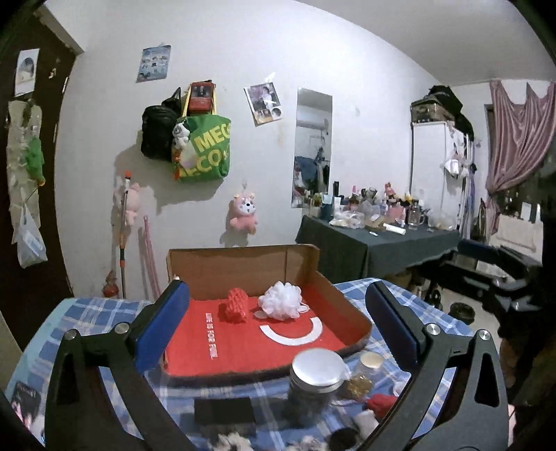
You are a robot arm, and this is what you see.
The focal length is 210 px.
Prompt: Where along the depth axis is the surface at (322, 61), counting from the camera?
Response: 130.3 cm

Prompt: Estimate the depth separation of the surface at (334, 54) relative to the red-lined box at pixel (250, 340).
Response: 95.5 cm

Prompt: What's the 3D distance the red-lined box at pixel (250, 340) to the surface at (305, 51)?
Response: 177.6 cm

